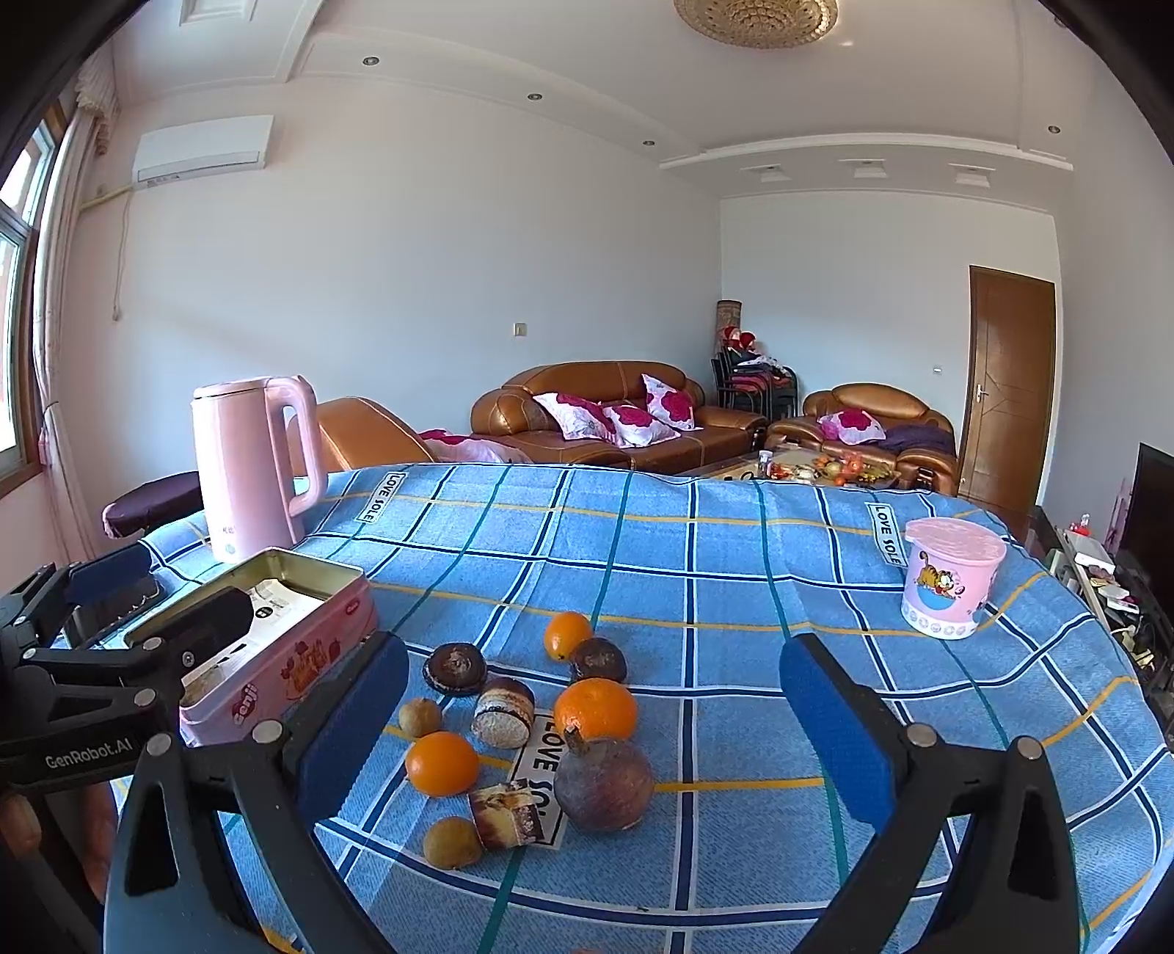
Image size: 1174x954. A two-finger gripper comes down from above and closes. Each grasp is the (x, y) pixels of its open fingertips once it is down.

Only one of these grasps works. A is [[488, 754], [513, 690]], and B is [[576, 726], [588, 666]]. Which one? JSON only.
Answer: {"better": "A", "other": "misses"}

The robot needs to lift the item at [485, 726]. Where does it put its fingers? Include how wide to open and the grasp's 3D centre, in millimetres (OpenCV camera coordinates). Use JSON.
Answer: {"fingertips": [[465, 714], [553, 726]], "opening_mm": 54, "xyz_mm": [-50, 127, 241]}

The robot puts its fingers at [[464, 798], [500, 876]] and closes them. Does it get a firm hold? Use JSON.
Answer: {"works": true}

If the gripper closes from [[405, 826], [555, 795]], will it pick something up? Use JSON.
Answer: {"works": false, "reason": "blocked"}

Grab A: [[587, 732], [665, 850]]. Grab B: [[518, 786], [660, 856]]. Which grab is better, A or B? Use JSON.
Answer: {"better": "A", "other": "slips"}

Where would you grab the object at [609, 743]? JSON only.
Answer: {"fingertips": [[555, 762], [663, 812]]}

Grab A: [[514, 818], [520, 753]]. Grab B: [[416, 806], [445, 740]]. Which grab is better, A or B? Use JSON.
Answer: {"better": "B", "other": "misses"}

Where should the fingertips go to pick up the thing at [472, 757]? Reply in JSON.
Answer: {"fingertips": [[372, 782], [522, 760]]}

